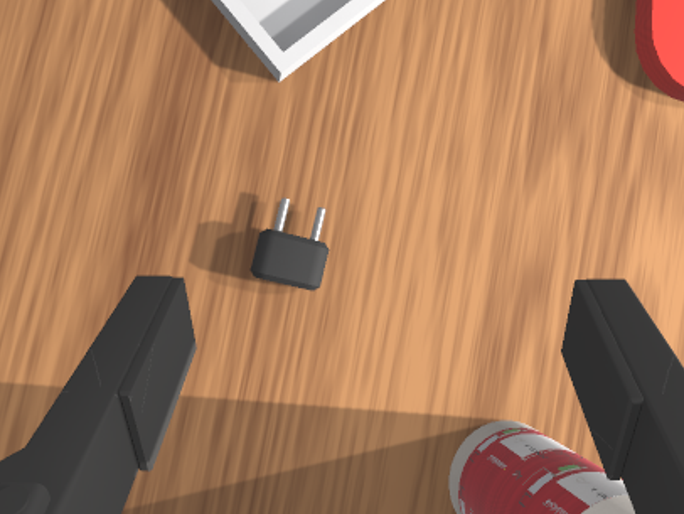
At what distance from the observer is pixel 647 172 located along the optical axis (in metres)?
0.362

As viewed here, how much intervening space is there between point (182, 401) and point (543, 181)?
8.91 inches

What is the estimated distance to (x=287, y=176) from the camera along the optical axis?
1.078ft

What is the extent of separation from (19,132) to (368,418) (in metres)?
0.227

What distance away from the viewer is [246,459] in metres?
0.326

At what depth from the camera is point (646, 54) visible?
1.165 feet

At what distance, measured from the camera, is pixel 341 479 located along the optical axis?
13.13 inches

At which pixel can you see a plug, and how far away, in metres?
(290, 253), 0.311 metres

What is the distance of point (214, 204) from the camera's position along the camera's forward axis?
1.059 ft

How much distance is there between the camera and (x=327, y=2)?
0.329 m

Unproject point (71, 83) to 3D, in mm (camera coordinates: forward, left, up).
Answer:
(311, 135, 87)

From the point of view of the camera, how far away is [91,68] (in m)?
0.313

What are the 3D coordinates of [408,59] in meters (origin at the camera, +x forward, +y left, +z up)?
(0.339, -0.037, 0.109)
